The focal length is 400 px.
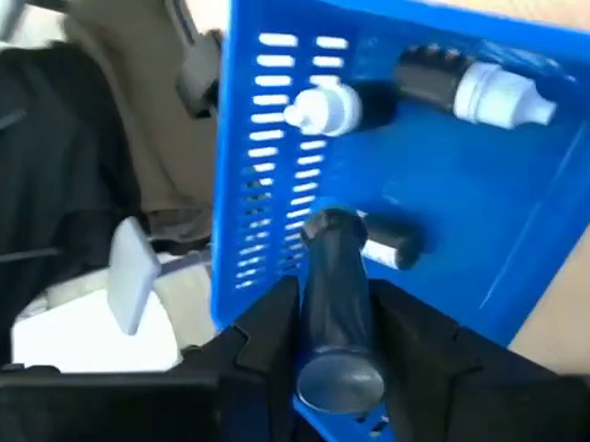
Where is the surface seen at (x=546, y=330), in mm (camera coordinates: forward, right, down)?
(143, 90, 40)

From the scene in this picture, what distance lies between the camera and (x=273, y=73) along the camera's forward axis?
0.469ft

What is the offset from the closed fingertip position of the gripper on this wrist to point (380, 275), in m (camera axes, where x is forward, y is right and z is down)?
(0.081, 0.031, 0.007)

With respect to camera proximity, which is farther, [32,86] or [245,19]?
[32,86]

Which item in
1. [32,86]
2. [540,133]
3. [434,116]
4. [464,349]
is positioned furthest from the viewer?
[32,86]

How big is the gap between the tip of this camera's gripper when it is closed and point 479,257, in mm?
75

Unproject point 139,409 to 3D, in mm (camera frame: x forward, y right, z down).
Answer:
(35, -14, 17)

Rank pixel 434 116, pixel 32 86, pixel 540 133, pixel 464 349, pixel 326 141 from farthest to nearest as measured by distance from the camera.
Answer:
1. pixel 32 86
2. pixel 326 141
3. pixel 434 116
4. pixel 540 133
5. pixel 464 349

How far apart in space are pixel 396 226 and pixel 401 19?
0.090m

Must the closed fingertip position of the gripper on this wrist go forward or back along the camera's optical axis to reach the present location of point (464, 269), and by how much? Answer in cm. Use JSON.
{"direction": "forward", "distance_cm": 4.9}

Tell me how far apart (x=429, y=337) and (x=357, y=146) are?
11.9 centimetres

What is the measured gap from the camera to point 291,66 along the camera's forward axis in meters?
0.145

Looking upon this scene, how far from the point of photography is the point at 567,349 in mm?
139

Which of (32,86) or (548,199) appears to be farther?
(32,86)

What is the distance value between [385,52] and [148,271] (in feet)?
1.685

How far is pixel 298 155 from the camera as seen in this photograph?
0.559 feet

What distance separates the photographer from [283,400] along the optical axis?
7.4cm

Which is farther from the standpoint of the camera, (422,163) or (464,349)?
(422,163)

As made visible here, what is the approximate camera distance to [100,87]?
21.85 inches

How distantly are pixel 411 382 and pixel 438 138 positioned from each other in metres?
0.102

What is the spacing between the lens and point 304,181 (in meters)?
0.180

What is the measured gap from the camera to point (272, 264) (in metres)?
0.197

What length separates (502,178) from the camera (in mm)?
138

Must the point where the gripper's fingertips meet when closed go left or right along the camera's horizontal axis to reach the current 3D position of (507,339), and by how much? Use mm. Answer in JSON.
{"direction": "right", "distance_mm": 45}

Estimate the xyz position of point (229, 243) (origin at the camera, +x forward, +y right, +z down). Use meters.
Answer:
(0.174, -0.029, 0.010)

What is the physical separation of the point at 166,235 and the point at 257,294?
0.494 m

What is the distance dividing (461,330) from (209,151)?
0.516 m
